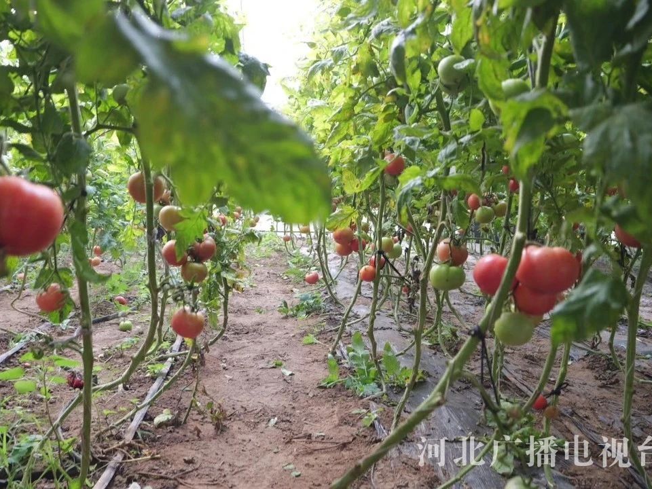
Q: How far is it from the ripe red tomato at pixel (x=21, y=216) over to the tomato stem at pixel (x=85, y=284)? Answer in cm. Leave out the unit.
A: 41.7
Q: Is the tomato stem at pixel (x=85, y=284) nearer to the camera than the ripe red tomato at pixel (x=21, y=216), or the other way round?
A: ripe red tomato
